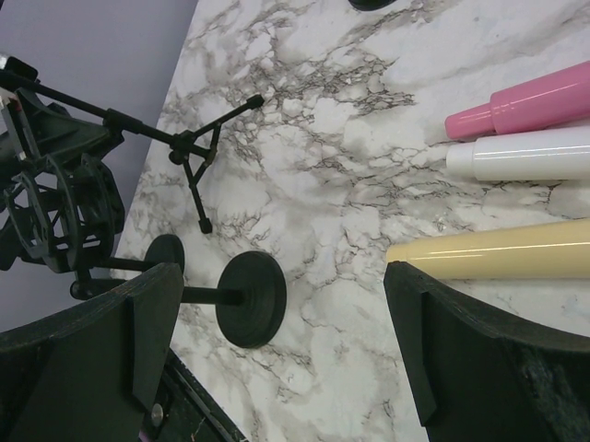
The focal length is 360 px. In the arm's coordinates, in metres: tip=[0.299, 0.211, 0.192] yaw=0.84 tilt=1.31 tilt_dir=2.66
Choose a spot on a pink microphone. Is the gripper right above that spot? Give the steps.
Pink microphone: at (554, 98)
Spot straight below the gripper: (446, 305)
Gap right in the picture: about 0.100 m
Gap up in the picture: about 0.116 m
Picture right, in the arm's axes = (cos(yaw), sin(yaw)) = (cos(0.84), sin(0.84)) = (0.667, 0.745)
Picture up, in the arm's axes = (-sin(yaw), cos(yaw)) = (-0.745, 0.667)
Move = gap right * picture right + gap up * picture up = 0.100 * (0.667, 0.745) + 0.116 * (-0.745, 0.667) = (-0.020, 0.152) m
Goal = tip + move = (0.299, 0.211) + (-0.020, 0.152) = (0.279, 0.363) m
Distance to move = sqrt((-0.020)^2 + 0.152^2) = 0.153 m
Lined up (within 0.02 m)? 0.153 >= 0.02, so no
